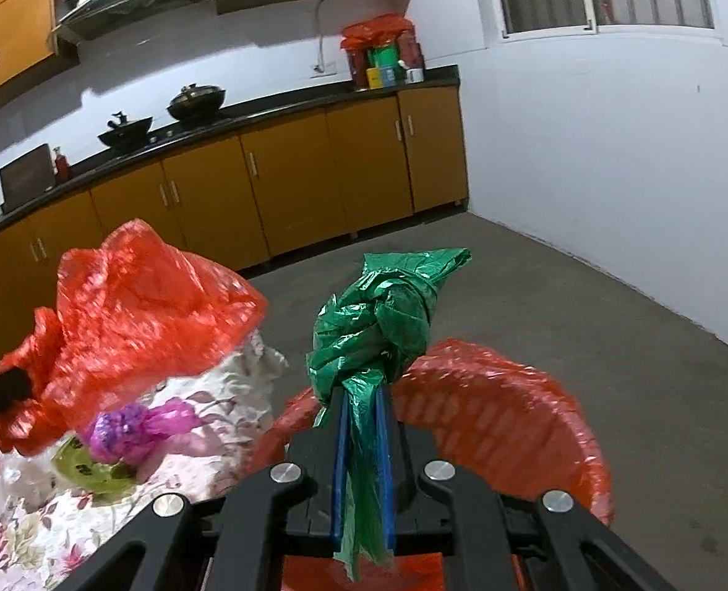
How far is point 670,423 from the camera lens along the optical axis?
700mm

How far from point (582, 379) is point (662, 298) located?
0.571 metres

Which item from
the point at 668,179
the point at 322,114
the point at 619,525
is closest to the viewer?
the point at 619,525

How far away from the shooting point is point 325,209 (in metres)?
1.854

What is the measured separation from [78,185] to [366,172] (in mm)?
1415

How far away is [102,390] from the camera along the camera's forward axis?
141 millimetres

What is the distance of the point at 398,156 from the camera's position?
6.139 feet

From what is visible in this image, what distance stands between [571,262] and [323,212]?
1190mm

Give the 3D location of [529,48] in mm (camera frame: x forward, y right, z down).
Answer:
(1266, 703, -1057)

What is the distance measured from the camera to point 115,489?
261mm

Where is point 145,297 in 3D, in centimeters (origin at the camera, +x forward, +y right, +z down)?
(18.5, -12.0, 0.1)

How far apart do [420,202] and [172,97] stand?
5.107 feet

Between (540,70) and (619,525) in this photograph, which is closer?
(619,525)

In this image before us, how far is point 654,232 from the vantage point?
1057 mm

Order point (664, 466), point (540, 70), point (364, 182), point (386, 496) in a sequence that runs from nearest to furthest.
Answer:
point (386, 496) → point (664, 466) → point (540, 70) → point (364, 182)

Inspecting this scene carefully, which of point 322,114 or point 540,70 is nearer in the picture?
point 540,70

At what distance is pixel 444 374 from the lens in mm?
357

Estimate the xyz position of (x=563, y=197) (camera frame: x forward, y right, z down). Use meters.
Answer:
(1.448, 0.860, -0.425)

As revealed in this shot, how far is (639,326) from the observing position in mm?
1039

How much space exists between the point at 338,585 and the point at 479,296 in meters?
1.204

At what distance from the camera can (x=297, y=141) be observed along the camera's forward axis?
166.1 centimetres

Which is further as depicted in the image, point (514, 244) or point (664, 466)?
point (514, 244)

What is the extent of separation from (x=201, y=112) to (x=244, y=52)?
1.851 feet
